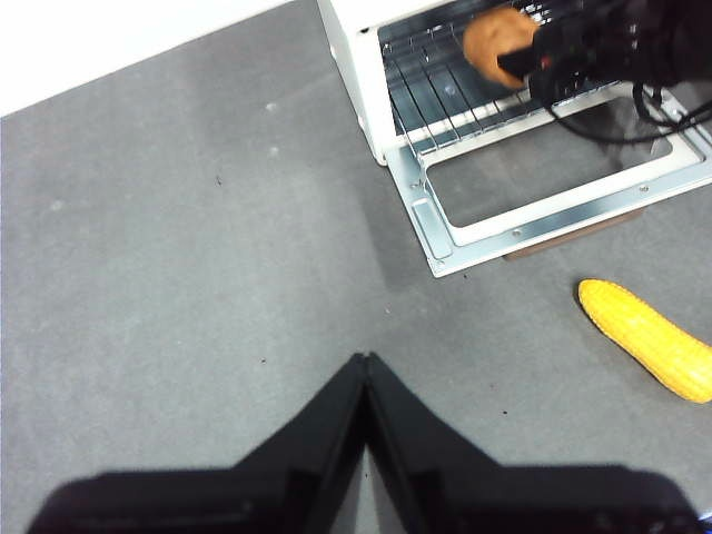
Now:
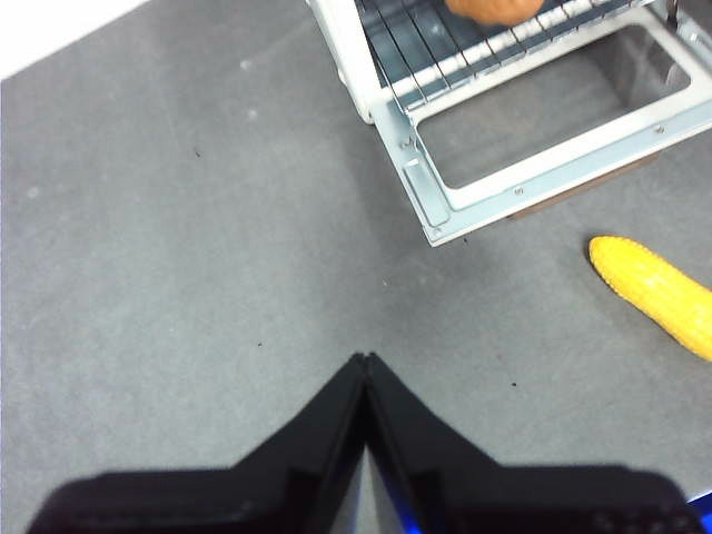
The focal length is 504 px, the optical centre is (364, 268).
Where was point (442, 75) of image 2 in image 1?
[452, 127]
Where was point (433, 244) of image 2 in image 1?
[436, 274]
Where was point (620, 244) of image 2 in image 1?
[606, 287]
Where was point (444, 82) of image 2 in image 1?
[454, 134]
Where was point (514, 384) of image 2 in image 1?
[505, 412]
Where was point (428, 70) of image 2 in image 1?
[441, 123]
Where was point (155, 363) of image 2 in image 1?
[159, 373]
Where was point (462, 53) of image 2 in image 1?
[471, 111]
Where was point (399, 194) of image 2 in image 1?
[406, 230]
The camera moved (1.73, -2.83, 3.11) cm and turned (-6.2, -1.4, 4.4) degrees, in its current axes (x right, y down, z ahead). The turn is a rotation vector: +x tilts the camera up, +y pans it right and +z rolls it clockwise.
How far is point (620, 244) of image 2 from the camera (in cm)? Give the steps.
In image 1: (606, 287)
Lens distortion: small
With the camera's turn undone = (606, 287) rotated by (6.2, 1.4, -4.4) degrees = (621, 213)
Parallax in y = 213 - 244 = -31 px
Pixels from centre = 213 - 268 = -55 px
Depth = (focal length * move down - pixels from centre * move ahead) / parallax = (504 * (-2.83) - (-55) * 3.11) / (-31) = (-1426.32 - (-171.05)) / (-31) = -1255.27 / (-31) = 40.5 cm
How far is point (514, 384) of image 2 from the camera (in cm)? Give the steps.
In image 1: (505, 412)
Lens distortion: small
With the camera's turn undone = (505, 412) rotated by (6.2, 1.4, -4.4) degrees = (523, 344)
Parallax in y = 344 - 384 = -40 px
Pixels from centre = 344 - 268 = 76 px
Depth = (focal length * move down - pixels from centre * move ahead) / parallax = (504 * (-2.83) - 76 * 3.11) / (-40) = (-1426.32 - 236.36) / (-40) = -1662.68 / (-40) = 41.6 cm
